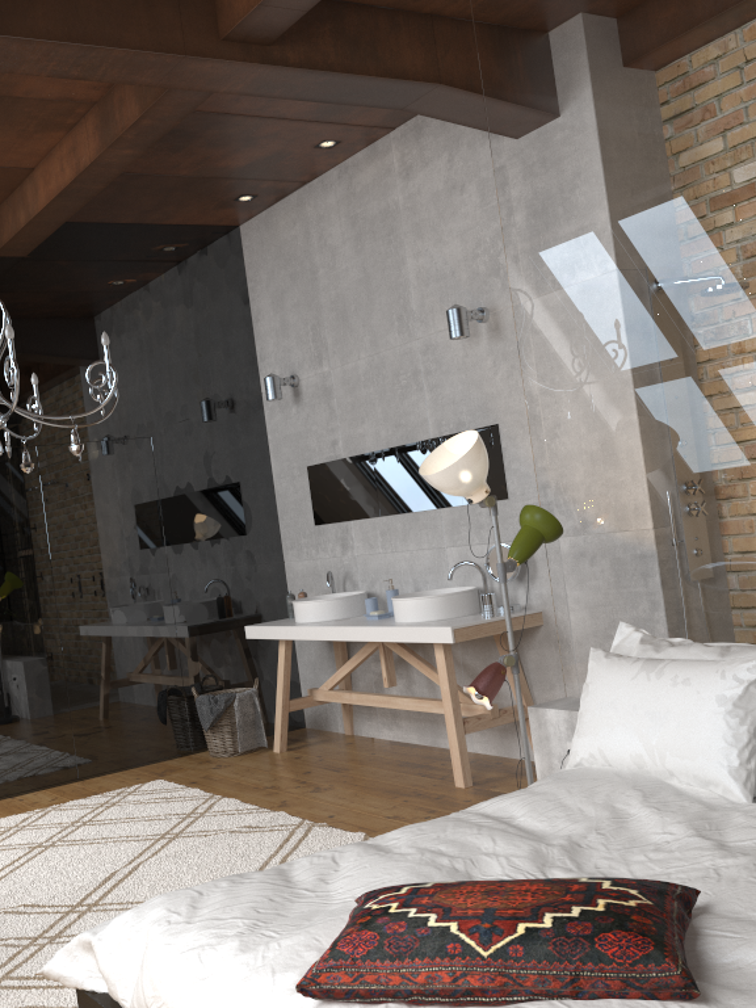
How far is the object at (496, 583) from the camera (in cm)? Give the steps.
Edge pixels: (516, 563), (494, 614)
Real size ≈ 27.0 cm
Apparent size = √((516 − 494)² + (614 − 563)²) = 56 px
Focal length ≈ 1160 px
Distance = focal length × real size ÷ apparent size = 1160 × 27.0 ÷ 56 = 559.3 cm
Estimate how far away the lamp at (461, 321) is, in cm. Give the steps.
Edge pixels: (446, 317), (488, 317)
Real size ≈ 20.6 cm
Apparent size = 488 − 446 = 42 px
Distance = focal length × real size ÷ apparent size = 1160 × 20.6 ÷ 42 = 569.0 cm
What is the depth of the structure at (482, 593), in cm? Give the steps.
Edge pixels: (450, 568), (494, 613)
Real size ≈ 31.4 cm
Apparent size = √((494 − 450)² + (613 − 568)²) = 63 px
Distance = focal length × real size ÷ apparent size = 1160 × 31.4 ÷ 63 = 578.2 cm
